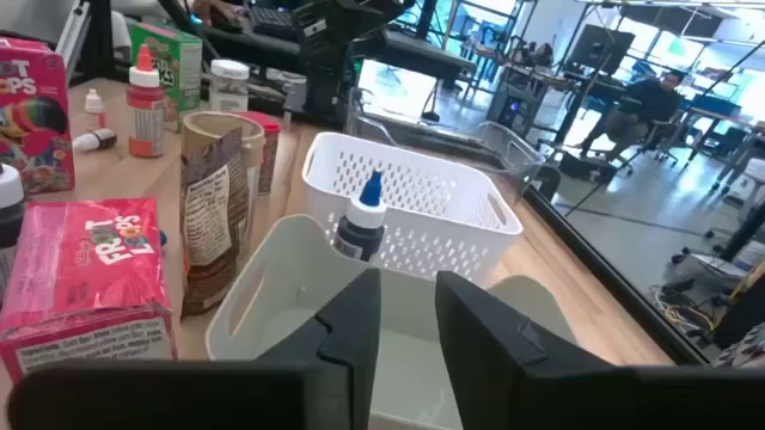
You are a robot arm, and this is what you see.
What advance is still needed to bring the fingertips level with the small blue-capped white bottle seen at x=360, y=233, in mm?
164 millimeters

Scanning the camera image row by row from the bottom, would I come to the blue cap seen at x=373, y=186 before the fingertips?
no

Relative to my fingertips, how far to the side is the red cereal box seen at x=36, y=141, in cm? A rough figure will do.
left by 30 centimeters

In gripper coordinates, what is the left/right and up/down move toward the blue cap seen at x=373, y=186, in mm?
left by 15 millimeters and down by 21 millimeters

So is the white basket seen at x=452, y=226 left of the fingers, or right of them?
right

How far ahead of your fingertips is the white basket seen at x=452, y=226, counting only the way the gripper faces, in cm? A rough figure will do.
19 centimeters

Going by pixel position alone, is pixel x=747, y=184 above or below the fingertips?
above

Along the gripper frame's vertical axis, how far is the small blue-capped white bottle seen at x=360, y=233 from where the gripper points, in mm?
down by 54 millimeters

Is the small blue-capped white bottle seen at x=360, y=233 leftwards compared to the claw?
yes

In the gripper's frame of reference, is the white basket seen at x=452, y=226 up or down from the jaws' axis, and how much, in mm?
down by 61 millimeters

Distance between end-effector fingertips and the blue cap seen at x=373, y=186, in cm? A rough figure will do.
17 centimeters

